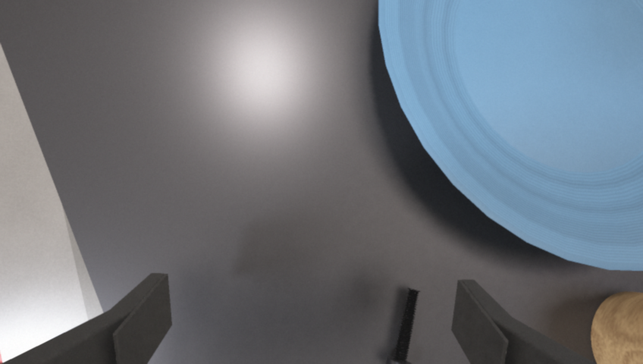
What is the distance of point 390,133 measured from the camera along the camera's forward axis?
7.02 inches

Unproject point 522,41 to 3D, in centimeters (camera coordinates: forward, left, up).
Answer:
(19.7, -11.2, 7.9)

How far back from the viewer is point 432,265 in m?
0.169

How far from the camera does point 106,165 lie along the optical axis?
0.507ft

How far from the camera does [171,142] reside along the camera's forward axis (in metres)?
0.161

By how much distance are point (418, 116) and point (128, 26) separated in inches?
5.61

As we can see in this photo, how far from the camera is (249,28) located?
17.7 cm

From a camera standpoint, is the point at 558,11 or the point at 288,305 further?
the point at 558,11

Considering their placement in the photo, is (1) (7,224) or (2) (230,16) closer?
(1) (7,224)

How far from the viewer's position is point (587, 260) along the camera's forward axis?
0.508 feet

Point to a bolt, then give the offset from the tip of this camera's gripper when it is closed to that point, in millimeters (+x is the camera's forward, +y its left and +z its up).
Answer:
[405, 331], offset (34, -39, -24)

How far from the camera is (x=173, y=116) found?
0.534ft

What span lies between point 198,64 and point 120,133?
48mm

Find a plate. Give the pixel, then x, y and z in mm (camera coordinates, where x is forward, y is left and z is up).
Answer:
[531, 114], at (189, -113, 36)

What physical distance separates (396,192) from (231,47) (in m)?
0.108

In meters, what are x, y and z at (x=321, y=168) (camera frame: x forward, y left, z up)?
(0.169, 0.000, 0.006)

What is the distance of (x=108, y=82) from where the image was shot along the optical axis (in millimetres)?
161

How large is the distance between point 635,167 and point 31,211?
0.967 feet
